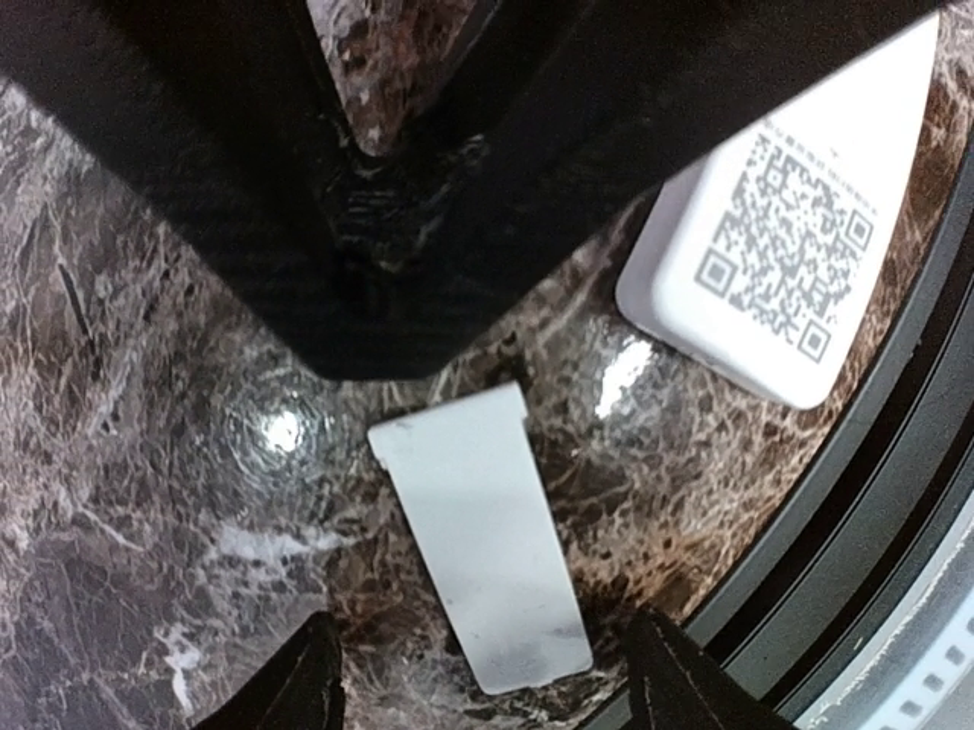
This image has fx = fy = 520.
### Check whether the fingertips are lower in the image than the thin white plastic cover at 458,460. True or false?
true

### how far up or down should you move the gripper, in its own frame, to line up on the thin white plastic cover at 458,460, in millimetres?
37 up

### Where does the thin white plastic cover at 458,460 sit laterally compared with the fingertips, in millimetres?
5 left

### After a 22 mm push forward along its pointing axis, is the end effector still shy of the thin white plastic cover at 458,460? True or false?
false

